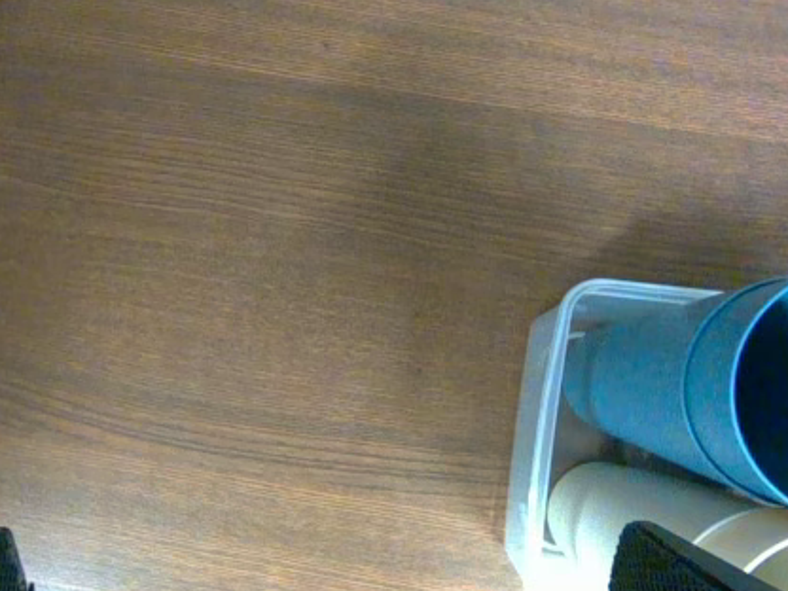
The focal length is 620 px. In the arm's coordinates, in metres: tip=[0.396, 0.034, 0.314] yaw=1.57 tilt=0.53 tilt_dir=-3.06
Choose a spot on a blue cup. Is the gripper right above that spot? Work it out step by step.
Blue cup: pixel (764, 383)
Spot straight below the gripper: (347, 427)
Error right in the image ≈ 0.202 m
Error up in the image ≈ 0.029 m
Image right, in the arm's axes = (cos(yaw), sin(yaw)) = (cos(1.57), sin(1.57)) = (0.001, 1.000)
Image up, in the arm's axes = (-sin(yaw), cos(yaw)) = (-1.000, 0.001)
Move = error right * image right + error up * image up = 0.202 * (0.001, 1.000) + 0.029 * (-1.000, 0.001) = (-0.029, 0.202) m
New position = tip + move = (0.396, 0.034) + (-0.029, 0.202) = (0.367, 0.236) m
Distance to move = sqrt((-0.029)^2 + 0.202^2) = 0.204 m
Lined up (within 0.02 m)? 0.204 >= 0.02, so no
